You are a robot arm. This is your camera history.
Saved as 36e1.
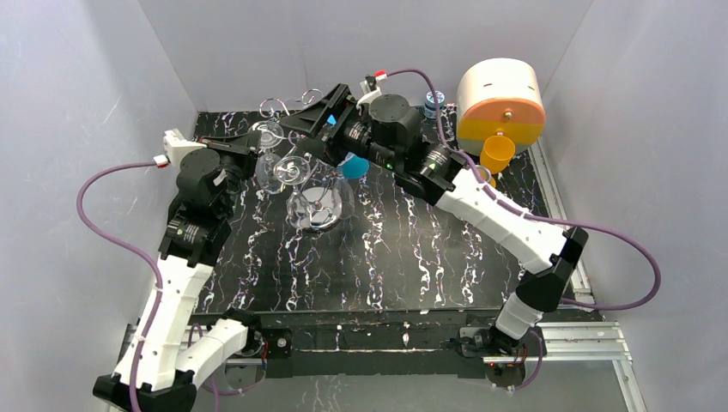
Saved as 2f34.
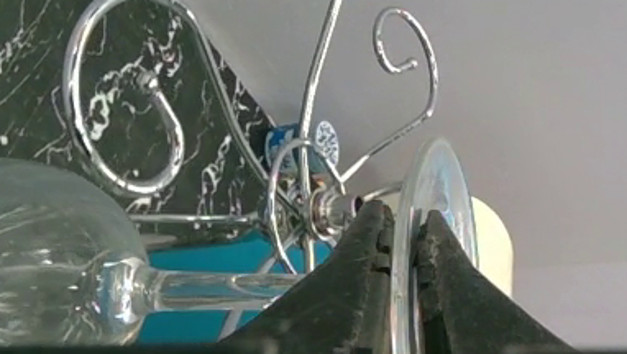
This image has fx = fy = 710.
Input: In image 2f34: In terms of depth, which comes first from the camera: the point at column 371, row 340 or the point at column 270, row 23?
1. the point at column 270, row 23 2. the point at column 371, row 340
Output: 2. the point at column 371, row 340
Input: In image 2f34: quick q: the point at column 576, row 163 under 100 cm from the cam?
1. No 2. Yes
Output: 2. Yes
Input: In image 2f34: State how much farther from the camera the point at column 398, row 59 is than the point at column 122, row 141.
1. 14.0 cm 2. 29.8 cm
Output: 1. 14.0 cm
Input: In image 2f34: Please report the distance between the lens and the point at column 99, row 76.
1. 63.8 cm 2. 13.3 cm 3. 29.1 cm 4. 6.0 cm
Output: 1. 63.8 cm
